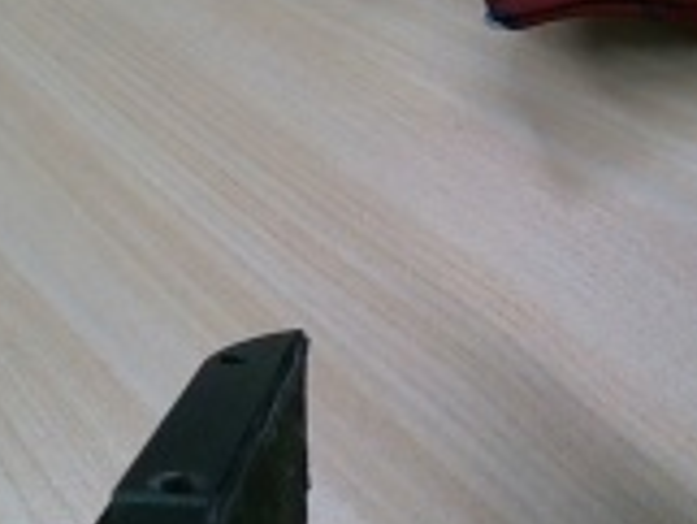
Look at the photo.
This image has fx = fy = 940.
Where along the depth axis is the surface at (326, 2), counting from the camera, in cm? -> 20.8 centimetres
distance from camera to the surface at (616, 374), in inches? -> 5.7 inches
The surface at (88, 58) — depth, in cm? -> 23.0 centimetres
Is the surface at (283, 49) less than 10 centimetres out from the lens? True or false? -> false
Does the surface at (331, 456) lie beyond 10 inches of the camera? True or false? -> false
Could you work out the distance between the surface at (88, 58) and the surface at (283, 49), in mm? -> 53 millimetres
